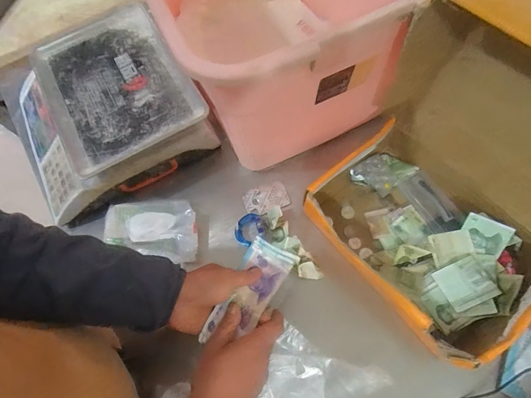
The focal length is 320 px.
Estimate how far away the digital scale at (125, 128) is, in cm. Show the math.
Edges: (37, 168), (197, 87)
Real span ≈ 35.1 cm
Apparent span = √((197 − 37)² + (168 − 87)²) = 179 px
Depth = focal length × real span ÷ apparent span = 320 × 35.1 ÷ 179 = 62.7 cm
